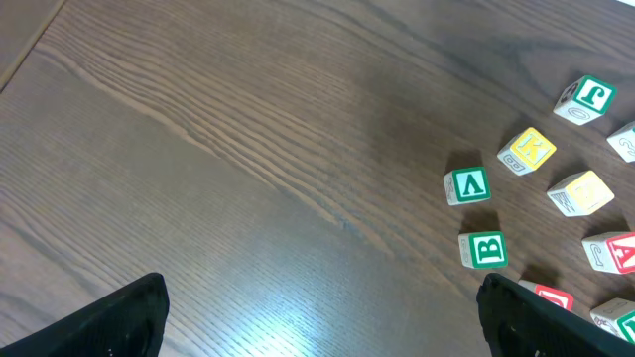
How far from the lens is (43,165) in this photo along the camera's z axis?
379 mm

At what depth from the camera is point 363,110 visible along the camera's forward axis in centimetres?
34.7

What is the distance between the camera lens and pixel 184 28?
0.390 metres

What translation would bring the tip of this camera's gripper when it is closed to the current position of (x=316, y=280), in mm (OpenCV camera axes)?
(-3, 67, 227)

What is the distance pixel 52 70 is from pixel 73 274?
0.834ft

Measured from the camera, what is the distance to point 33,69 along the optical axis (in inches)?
15.88

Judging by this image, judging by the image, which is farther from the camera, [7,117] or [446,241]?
[7,117]

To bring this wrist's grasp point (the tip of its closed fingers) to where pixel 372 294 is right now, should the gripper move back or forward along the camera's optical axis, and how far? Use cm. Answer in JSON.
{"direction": "forward", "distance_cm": 21.9}

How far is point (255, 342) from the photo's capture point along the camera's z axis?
1.045ft

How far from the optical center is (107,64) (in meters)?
0.393

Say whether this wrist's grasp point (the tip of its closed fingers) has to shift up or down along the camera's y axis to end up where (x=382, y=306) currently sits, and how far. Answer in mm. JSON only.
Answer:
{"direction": "down", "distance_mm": 90}

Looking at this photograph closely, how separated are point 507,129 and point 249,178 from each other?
0.896ft

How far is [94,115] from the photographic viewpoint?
1.255 feet

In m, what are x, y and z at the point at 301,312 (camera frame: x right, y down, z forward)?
(-0.019, 0.133, 0.319)

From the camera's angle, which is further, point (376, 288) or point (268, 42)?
point (268, 42)

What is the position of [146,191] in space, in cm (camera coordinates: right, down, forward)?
(-19.4, 1.4, 35.8)

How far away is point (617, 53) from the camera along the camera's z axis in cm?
32.8

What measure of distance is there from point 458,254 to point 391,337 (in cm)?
10.3

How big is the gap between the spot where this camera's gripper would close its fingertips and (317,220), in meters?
0.237

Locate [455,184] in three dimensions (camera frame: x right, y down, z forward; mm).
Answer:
(124, 5, 294)

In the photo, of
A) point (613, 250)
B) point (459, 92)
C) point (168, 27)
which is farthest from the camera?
point (168, 27)

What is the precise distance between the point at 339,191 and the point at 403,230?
0.074 m

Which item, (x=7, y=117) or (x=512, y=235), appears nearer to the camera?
(x=512, y=235)

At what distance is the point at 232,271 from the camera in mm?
333

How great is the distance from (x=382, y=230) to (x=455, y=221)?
7.2cm

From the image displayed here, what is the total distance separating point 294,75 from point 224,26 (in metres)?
0.110

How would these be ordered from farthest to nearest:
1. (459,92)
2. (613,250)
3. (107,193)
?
(107,193), (459,92), (613,250)
